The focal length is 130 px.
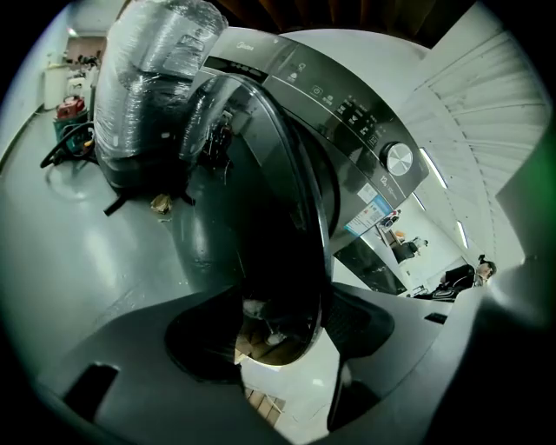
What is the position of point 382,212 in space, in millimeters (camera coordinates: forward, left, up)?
(263, -243, 20)

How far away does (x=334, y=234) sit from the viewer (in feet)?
1.045

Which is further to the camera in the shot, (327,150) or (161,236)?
(161,236)

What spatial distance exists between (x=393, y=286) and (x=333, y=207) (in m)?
0.596

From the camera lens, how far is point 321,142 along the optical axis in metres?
0.216

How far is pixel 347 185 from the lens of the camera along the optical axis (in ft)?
0.810

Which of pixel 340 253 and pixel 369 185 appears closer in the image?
pixel 369 185

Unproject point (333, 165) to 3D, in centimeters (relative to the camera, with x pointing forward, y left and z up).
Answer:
(23.3, -10.4, 10.8)

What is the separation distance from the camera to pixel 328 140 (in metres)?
0.210

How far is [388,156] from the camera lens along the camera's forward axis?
0.608 feet

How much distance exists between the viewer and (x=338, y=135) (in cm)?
20.1

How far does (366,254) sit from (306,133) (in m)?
0.509

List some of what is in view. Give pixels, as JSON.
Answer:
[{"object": "dark glass door", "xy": [283, 209]}]

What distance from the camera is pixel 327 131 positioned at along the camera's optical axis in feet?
0.663

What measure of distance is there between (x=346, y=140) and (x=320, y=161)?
0.063 metres

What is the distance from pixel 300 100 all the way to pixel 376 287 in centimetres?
78.0

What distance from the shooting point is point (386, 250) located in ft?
2.016
